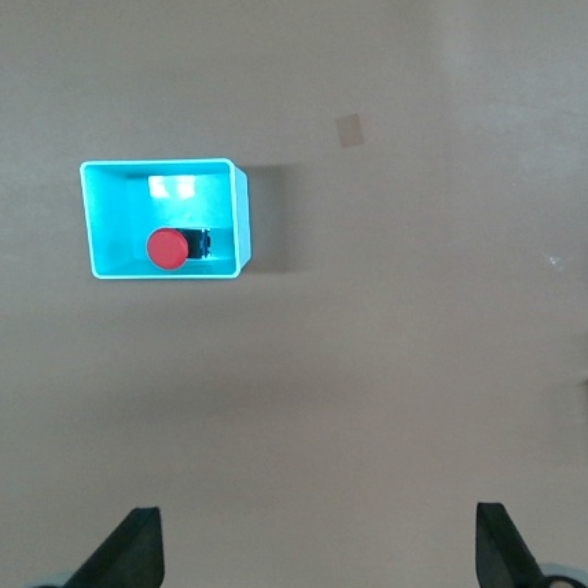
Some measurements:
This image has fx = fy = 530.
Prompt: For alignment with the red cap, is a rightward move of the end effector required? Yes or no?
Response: no

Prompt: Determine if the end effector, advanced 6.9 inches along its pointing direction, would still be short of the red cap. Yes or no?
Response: yes

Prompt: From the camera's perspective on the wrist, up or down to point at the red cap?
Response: Up, toward the red cap.

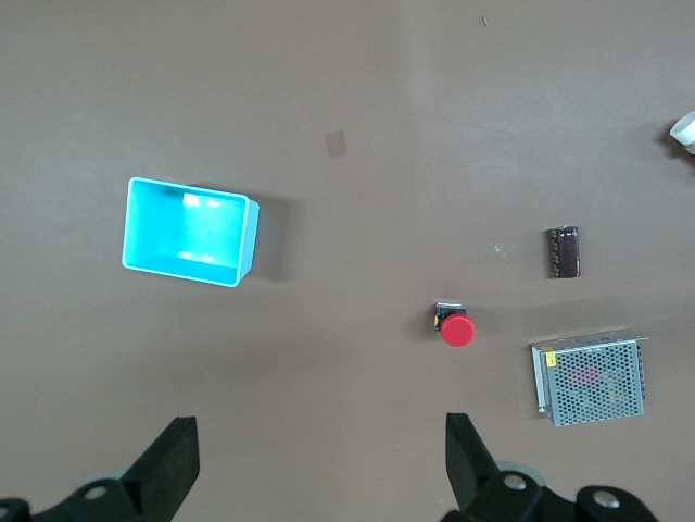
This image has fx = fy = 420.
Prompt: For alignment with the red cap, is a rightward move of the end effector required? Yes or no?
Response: yes

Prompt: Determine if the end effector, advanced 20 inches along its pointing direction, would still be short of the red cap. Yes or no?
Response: no

